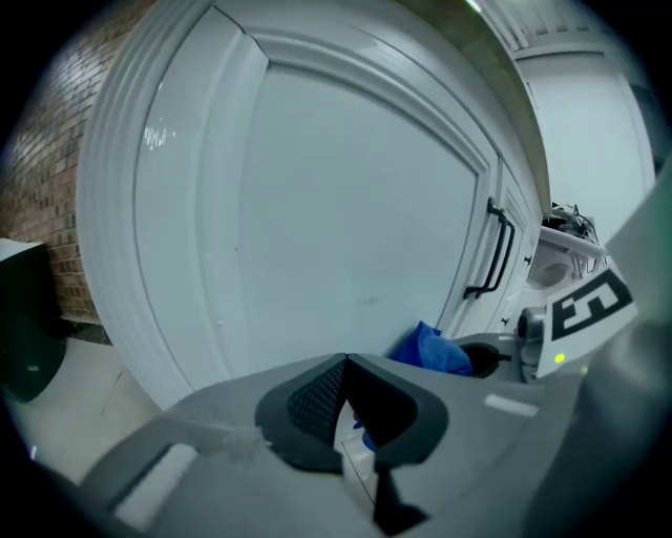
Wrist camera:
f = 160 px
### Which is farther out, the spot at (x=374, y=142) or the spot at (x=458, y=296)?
spot at (x=458, y=296)

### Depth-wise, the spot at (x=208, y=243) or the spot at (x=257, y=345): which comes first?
spot at (x=208, y=243)

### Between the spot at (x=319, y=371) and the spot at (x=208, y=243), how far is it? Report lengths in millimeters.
81

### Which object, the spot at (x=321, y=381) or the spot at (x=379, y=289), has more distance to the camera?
spot at (x=379, y=289)

